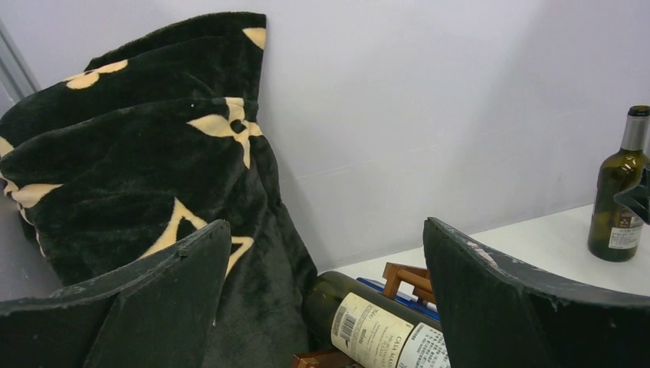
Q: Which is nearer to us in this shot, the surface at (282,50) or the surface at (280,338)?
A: Going with the surface at (280,338).
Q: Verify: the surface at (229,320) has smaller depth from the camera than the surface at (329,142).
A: yes
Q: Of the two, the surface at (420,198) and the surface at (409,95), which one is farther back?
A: The surface at (420,198) is the farther one.
